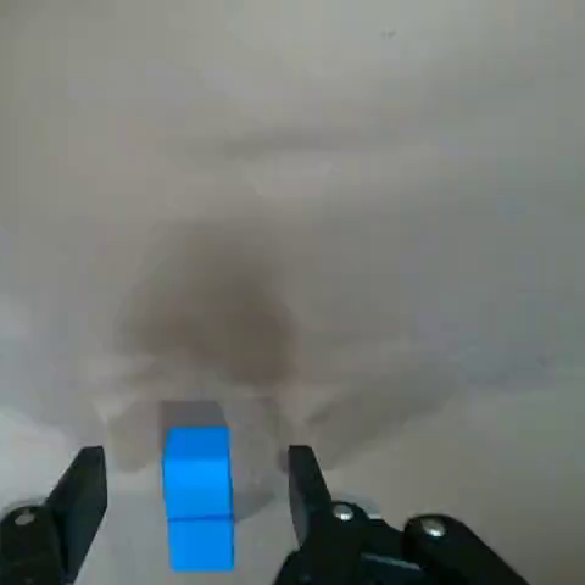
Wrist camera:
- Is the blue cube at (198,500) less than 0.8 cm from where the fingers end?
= No.
